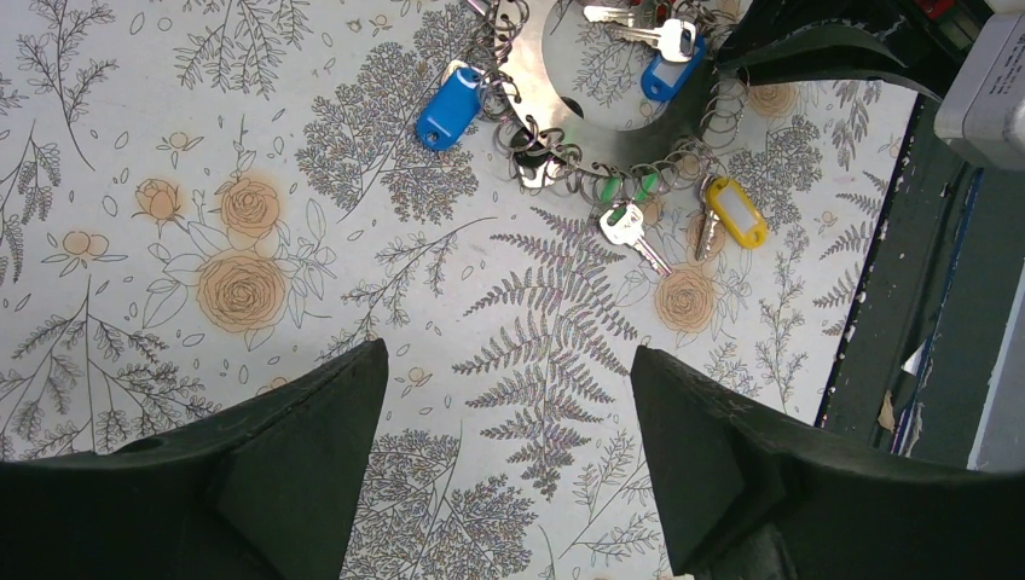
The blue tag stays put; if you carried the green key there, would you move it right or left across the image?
left
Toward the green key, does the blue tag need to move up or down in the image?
down
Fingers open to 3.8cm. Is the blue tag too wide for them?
no
